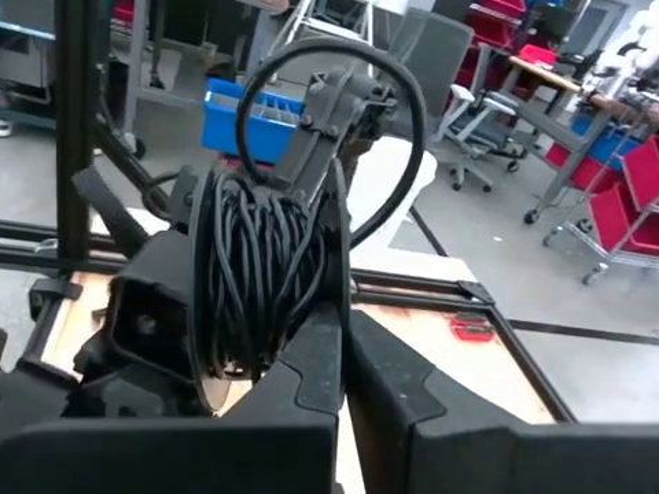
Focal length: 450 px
**How much is the distance from the spot at [187, 87] to the spot at [596, 118] (feet)?**
9.1 feet

**Please determine how far apart the spot at [477, 255] and the spot at [257, 32] are. [feet]**
6.1 feet

**From where this photo was taken, how far away is the spot at [2, 110] (feet)?**
6.9 feet

